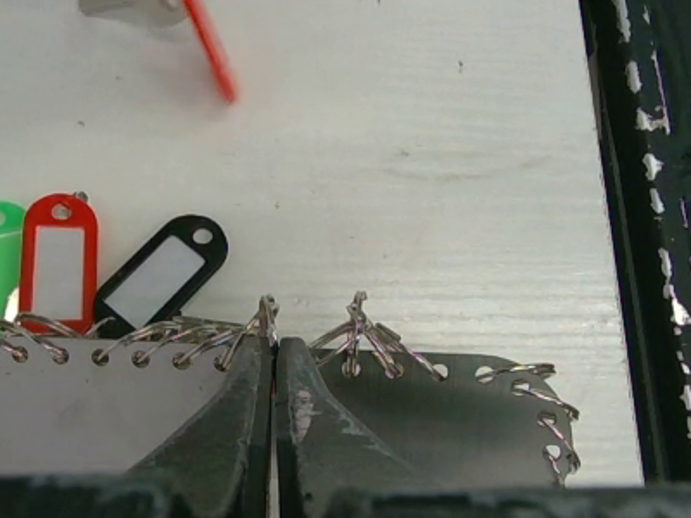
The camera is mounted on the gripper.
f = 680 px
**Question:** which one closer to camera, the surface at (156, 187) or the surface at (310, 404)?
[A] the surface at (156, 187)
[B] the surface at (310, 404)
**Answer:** [B]

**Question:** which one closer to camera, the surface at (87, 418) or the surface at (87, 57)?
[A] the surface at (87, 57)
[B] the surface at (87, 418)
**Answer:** [B]

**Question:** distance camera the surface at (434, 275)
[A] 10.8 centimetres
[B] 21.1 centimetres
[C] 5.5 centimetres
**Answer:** [B]

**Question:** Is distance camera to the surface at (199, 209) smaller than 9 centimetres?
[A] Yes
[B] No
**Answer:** [B]

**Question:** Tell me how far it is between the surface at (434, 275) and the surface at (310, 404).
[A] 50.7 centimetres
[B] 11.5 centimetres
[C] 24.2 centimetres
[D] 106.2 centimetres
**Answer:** [B]

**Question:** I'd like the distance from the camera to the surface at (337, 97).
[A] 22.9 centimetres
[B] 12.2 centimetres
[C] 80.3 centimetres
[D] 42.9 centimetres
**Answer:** [A]

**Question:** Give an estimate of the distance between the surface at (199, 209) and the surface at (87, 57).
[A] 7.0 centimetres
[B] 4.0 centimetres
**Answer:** [A]

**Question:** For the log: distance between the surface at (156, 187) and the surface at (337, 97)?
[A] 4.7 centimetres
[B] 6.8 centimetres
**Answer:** [B]

